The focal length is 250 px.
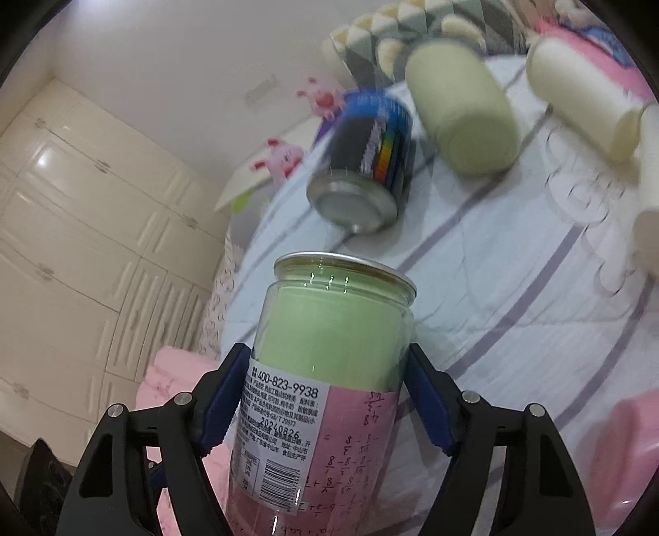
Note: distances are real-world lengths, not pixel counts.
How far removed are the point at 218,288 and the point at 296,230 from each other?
1.19 m

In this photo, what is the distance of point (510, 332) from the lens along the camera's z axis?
0.321ft

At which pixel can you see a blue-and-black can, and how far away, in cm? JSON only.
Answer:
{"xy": [366, 165], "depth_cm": 14.1}

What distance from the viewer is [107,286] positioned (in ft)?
3.62

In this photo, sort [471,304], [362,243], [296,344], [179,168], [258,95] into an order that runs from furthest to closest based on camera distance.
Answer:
[179,168]
[258,95]
[362,243]
[471,304]
[296,344]

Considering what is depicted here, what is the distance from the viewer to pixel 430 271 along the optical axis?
0.461 ft

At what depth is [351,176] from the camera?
14.1 cm

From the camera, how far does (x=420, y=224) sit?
0.518 ft

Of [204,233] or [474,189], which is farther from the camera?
[204,233]

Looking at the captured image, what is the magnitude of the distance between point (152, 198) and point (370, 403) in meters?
1.83

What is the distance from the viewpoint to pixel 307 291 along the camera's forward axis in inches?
3.52

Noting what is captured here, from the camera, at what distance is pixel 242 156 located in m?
1.43

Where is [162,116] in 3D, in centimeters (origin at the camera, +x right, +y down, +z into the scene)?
(-101.3, -103.5, 108.5)

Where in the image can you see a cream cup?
(585, 99)

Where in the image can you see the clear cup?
[324, 371]

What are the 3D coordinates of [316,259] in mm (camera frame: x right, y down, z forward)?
(-3, -8, 90)

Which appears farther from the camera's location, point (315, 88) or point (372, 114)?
point (315, 88)

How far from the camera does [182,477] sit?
0.139ft

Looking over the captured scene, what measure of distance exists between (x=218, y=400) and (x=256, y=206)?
1.06 m

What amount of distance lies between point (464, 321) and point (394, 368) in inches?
2.06

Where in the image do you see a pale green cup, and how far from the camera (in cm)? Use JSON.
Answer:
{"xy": [465, 112], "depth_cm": 10.5}
